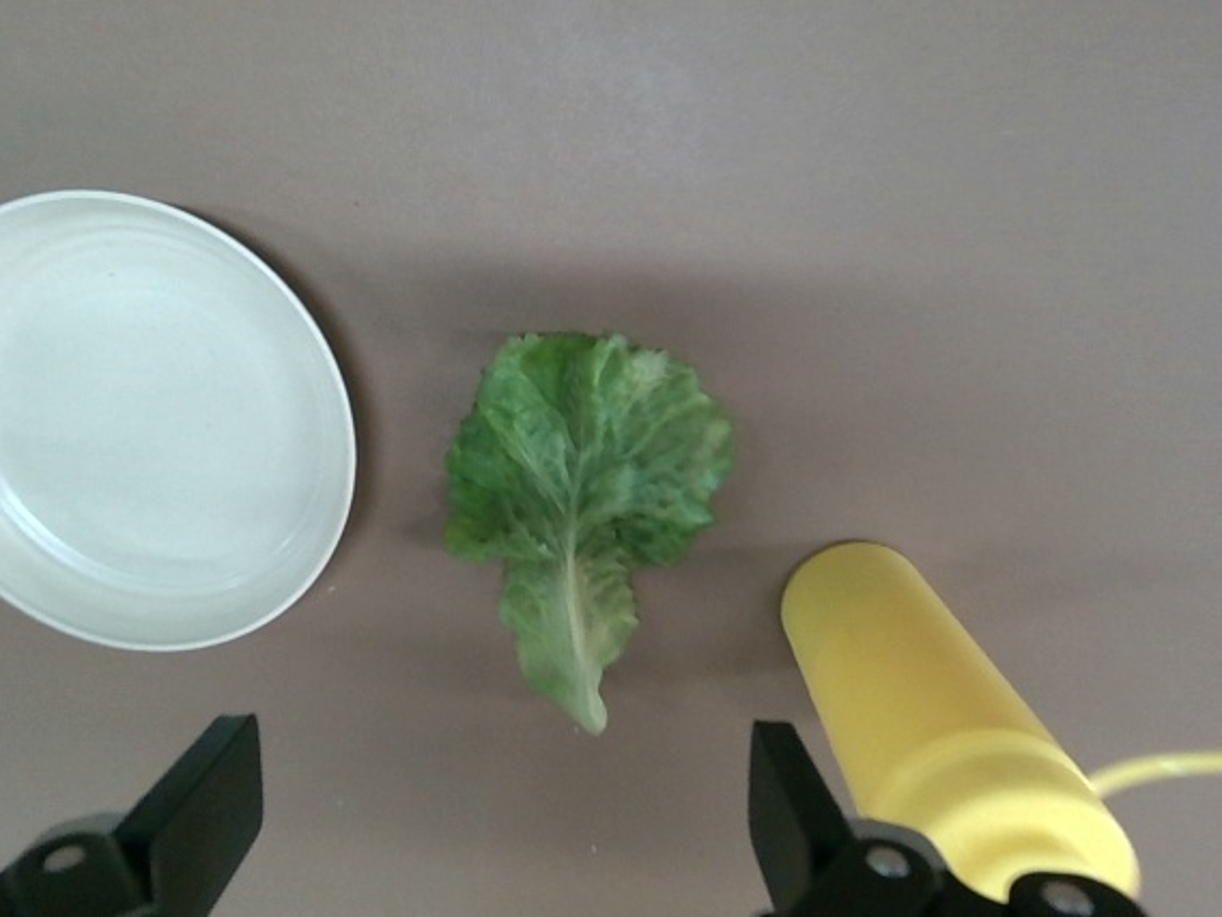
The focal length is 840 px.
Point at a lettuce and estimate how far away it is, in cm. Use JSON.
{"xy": [590, 455], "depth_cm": 34.9}
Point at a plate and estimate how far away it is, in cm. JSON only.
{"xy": [121, 418], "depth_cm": 36.2}
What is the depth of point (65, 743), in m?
0.42
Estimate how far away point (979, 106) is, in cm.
31.7
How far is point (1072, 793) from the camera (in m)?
0.22
